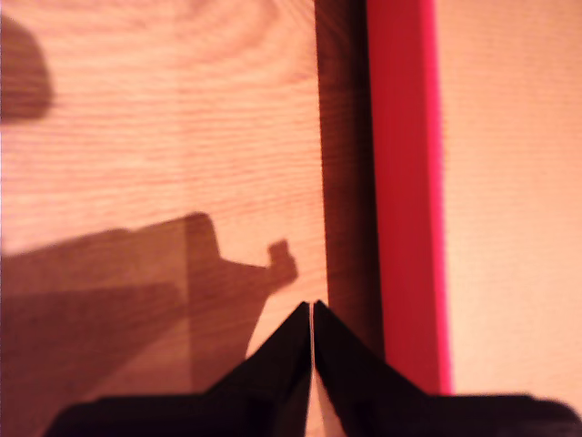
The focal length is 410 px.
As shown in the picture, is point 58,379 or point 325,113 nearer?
point 58,379

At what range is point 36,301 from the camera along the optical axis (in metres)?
0.110

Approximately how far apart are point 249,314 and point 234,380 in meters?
0.073

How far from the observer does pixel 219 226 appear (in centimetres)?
14.9

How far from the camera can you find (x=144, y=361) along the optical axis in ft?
0.425

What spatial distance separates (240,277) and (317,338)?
5.5 cm

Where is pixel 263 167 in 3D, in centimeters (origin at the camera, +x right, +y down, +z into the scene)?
(-1.5, -2.4, 16.4)

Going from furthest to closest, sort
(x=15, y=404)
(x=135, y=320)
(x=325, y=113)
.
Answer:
(x=325, y=113), (x=135, y=320), (x=15, y=404)

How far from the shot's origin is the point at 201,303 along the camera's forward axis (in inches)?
5.65

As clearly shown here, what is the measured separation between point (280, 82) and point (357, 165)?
0.192 feet

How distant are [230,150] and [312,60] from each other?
6.4 cm

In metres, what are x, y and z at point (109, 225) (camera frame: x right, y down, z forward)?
(-0.057, -0.001, 0.122)

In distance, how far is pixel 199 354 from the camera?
143 millimetres

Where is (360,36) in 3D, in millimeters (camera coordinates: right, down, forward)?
(30, -95, 207)

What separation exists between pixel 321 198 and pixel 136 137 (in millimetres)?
86

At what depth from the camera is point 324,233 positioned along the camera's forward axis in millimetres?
188

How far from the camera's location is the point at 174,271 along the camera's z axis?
0.448ft

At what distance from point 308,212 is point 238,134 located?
47 millimetres

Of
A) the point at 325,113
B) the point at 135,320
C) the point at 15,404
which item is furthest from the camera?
the point at 325,113

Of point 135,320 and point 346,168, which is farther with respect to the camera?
point 346,168

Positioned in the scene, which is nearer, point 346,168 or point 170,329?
point 170,329

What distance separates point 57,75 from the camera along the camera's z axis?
0.113m

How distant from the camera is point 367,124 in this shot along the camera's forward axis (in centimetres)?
21.1
